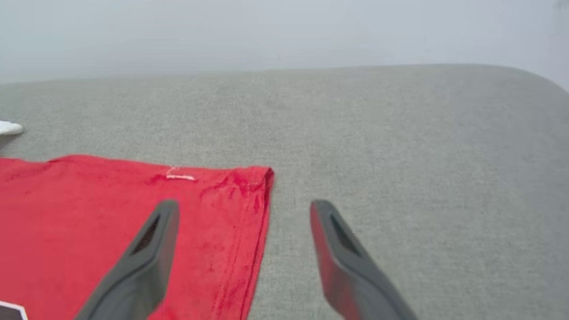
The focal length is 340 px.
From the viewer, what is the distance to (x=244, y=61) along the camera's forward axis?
610mm

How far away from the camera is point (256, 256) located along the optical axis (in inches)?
9.04

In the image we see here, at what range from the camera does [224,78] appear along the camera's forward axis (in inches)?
16.94

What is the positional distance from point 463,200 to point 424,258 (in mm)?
68

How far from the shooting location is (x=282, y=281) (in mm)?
218

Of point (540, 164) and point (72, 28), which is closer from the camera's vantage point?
point (540, 164)

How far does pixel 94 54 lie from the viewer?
0.59 m

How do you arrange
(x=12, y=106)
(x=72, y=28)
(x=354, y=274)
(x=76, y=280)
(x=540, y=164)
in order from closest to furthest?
(x=354, y=274), (x=76, y=280), (x=540, y=164), (x=12, y=106), (x=72, y=28)

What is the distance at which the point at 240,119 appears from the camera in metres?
0.35

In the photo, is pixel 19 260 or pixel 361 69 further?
pixel 361 69

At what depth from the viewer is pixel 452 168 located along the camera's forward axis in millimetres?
302

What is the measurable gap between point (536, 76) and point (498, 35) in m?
0.16

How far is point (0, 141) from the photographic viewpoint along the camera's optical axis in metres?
0.33

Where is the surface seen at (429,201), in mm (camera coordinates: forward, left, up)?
(273, -111, -32)

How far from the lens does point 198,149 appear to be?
313 mm

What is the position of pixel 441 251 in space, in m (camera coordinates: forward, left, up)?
(0.241, -0.107, -0.063)

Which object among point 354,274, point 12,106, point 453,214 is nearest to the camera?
point 354,274

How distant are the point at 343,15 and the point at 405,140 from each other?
319 mm

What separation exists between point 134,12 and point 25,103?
243 millimetres

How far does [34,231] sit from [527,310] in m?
0.35

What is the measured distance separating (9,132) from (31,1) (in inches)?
12.97

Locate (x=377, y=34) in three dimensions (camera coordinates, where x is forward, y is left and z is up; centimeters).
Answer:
(58.8, -14.7, 20.2)

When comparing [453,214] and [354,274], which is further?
[453,214]
